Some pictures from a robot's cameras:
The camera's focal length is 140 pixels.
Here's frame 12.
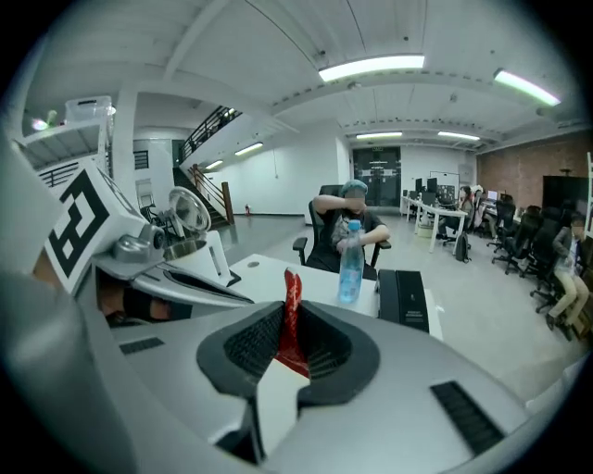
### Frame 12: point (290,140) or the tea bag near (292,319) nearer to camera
the tea bag near (292,319)

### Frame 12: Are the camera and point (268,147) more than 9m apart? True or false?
false

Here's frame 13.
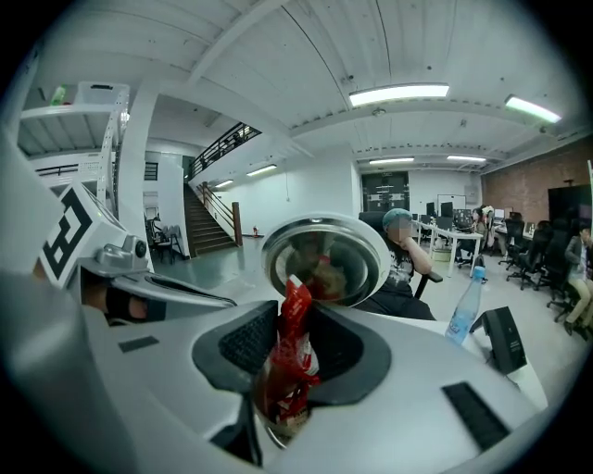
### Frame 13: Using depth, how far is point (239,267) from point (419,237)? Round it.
5.0m

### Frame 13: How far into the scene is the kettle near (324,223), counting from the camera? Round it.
0.1m

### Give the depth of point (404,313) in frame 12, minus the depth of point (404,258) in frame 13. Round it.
-0.6m

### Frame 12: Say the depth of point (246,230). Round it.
3.4m

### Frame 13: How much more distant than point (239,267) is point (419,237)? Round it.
1.0m

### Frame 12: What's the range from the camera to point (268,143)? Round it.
3.9m

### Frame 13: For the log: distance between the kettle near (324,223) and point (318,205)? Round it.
3.8m

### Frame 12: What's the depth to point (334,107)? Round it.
2.4m

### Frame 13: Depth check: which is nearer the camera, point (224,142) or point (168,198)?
point (168,198)

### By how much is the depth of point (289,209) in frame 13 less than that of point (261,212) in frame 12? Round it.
0.6m

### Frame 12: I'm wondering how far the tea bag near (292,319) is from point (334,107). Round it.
3.7m

